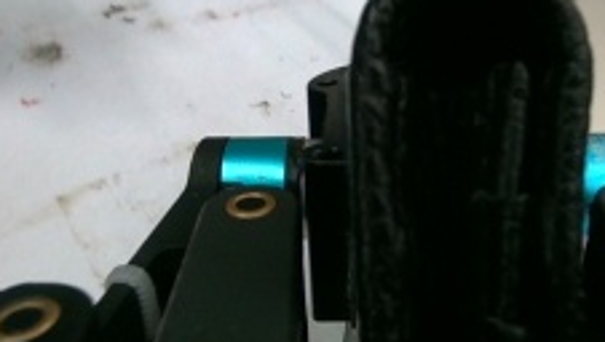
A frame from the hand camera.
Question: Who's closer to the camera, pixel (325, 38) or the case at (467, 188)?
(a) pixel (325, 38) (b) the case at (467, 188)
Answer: b

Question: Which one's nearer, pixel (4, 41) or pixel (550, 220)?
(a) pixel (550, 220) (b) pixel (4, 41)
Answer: a

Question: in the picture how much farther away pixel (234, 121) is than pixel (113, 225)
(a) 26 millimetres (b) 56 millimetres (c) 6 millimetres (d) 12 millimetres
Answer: b

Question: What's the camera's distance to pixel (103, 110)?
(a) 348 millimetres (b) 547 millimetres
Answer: a

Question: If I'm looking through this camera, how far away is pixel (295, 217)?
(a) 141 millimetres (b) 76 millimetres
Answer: b

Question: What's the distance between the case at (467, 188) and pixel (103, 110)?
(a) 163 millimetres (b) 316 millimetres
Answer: b

